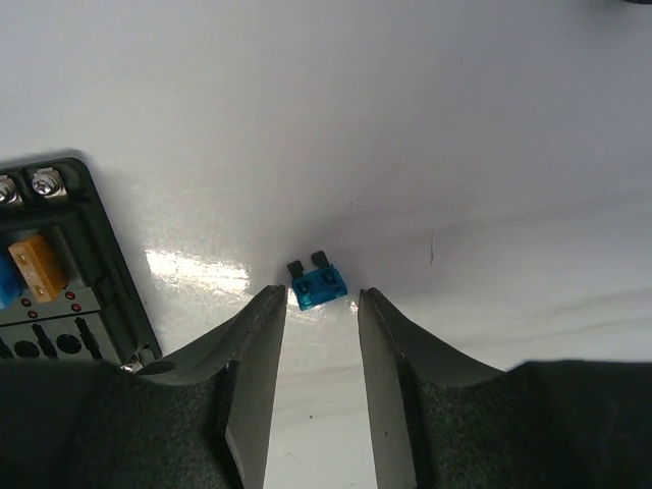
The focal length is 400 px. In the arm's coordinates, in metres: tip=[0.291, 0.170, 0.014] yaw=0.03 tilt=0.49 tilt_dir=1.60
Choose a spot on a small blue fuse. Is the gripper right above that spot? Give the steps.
Small blue fuse: at (316, 287)
Where the gripper would land: (313, 295)
Gap right in the picture ≈ 0.001 m
Gap up in the picture ≈ 0.003 m
Picture right, in the arm's axes = (cos(yaw), sin(yaw)) = (cos(0.03), sin(0.03)) = (1.000, 0.030)
Picture up, in the arm's axes = (-sin(yaw), cos(yaw)) = (-0.030, 1.000)
Move = gap right × picture right + gap up × picture up = 0.001 × (1.000, 0.030) + 0.003 × (-0.030, 1.000) = (0.001, 0.003) m
New position = tip + move = (0.291, 0.170) + (0.001, 0.003) = (0.292, 0.173) m
Length of the move = √(0.001² + 0.003²) = 0.003 m
Lined up (within 0.02 m)? 0.003 < 0.02, so yes
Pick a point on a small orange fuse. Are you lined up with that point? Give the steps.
Small orange fuse: at (37, 262)
Where the gripper would land: (313, 295)
Gap right in the picture ≈ -0.082 m
Gap up in the picture ≈ 0.024 m
Picture right, in the arm's axes = (cos(yaw), sin(yaw)) = (cos(0.03), sin(0.03)) = (1.000, 0.030)
Picture up, in the arm's axes = (-sin(yaw), cos(yaw)) = (-0.030, 1.000)
Move = gap right × picture right + gap up × picture up = -0.082 × (1.000, 0.030) + 0.024 × (-0.030, 1.000) = (-0.083, 0.022) m
New position = tip + move = (0.291, 0.170) + (-0.083, 0.022) = (0.208, 0.192) m
Length of the move = √((-0.083)² + 0.022²) = 0.086 m
Lined up (within 0.02 m)? 0.086 ≥ 0.02, so no
